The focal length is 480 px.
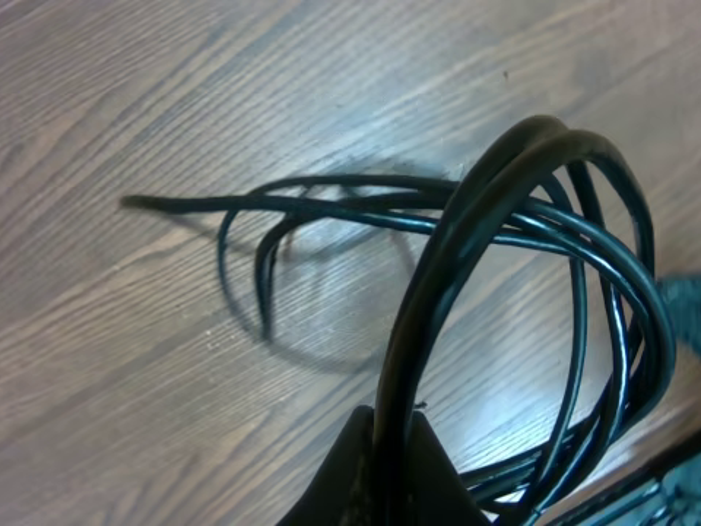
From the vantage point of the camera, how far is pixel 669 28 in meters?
0.36

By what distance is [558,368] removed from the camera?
38.0cm

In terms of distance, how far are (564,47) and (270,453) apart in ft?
1.34

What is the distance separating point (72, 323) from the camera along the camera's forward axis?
0.40 metres

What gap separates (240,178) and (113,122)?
0.11 m

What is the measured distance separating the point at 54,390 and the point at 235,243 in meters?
0.19

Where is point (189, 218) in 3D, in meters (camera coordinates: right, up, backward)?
(-0.127, 0.036, -0.392)

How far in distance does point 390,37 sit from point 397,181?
0.12m

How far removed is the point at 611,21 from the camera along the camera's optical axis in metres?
0.37

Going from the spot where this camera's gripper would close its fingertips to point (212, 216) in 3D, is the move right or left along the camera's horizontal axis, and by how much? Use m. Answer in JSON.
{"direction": "left", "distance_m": 0.117}

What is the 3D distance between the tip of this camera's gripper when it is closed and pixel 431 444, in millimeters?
21

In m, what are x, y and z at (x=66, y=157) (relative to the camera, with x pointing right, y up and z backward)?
(-0.223, 0.084, -0.395)

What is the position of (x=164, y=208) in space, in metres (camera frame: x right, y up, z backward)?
(-0.147, 0.044, -0.392)

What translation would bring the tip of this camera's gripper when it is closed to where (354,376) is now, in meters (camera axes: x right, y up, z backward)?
(-0.004, -0.059, -0.295)

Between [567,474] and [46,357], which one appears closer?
[567,474]

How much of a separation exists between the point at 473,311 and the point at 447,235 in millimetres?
319

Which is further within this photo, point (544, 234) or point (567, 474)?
point (567, 474)

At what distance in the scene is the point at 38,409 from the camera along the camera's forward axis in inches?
15.93

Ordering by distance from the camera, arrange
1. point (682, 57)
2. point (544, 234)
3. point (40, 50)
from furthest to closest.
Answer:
1. point (40, 50)
2. point (682, 57)
3. point (544, 234)

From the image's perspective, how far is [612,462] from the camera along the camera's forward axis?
0.38 m

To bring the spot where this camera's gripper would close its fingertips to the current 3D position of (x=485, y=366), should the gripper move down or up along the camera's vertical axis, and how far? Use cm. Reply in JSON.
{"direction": "down", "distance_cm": 5.1}

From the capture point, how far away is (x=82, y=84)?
0.39 meters

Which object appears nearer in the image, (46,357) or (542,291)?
(542,291)

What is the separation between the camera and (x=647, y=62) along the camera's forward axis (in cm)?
36.6

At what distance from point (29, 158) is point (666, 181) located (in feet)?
1.69

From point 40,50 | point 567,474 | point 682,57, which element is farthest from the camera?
point 40,50

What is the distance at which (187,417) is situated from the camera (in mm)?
398
